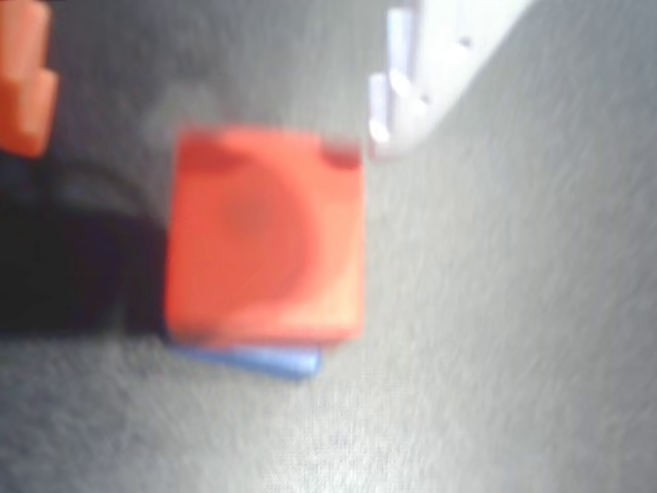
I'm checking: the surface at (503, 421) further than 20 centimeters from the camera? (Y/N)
N

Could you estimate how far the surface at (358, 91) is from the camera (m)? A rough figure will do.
Its depth is about 0.14 meters.

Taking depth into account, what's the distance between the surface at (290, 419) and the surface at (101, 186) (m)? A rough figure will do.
Just about 0.06 meters.

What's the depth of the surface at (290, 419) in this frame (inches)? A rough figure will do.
I'd estimate 5 inches.

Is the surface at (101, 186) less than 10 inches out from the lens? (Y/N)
Y

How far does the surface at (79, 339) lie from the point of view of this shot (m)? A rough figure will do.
0.12 meters from the camera.

